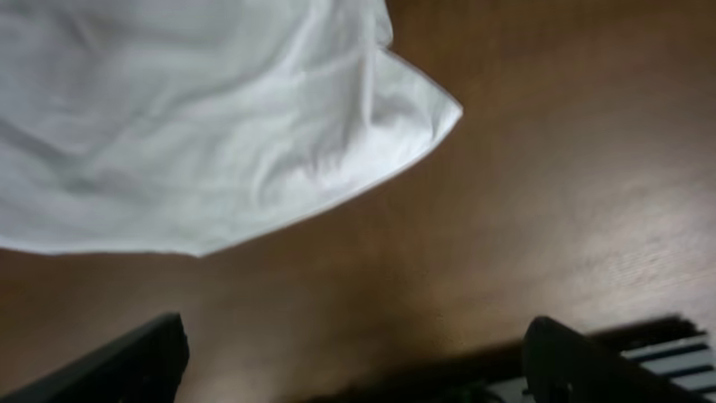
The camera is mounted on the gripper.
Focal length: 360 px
<question>Check whether the distance from the camera to the point at (289,372) exceeds 30 centimeters. (Y/N)</question>
<answer>Y</answer>
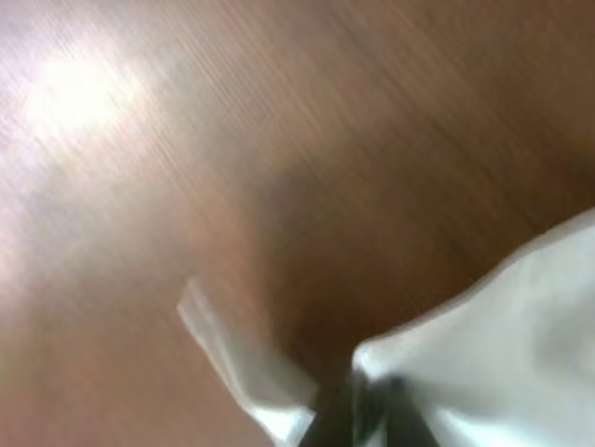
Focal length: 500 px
<question>Check whether the distance from the camera to the point at (448,256) exceeds 35 centimeters. (Y/N)</question>
<answer>N</answer>
